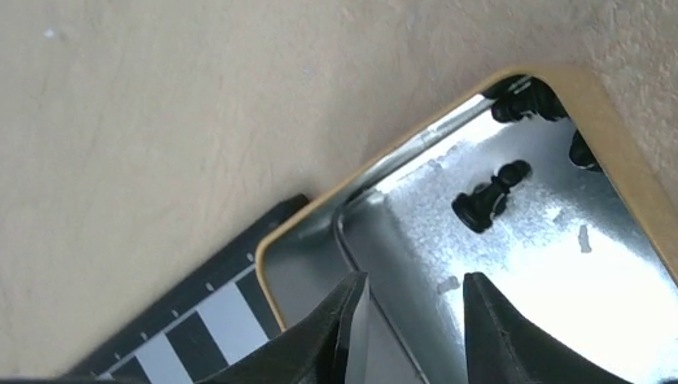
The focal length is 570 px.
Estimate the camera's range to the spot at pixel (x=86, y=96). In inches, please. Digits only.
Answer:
12.0
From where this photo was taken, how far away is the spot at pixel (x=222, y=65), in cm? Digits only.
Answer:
24.7
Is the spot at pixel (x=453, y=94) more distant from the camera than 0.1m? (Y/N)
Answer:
Y
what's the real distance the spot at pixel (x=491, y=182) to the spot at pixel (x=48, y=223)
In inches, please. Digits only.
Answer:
11.0
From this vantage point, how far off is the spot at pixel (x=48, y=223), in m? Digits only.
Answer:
0.354
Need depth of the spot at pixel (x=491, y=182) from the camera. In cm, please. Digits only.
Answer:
18.4
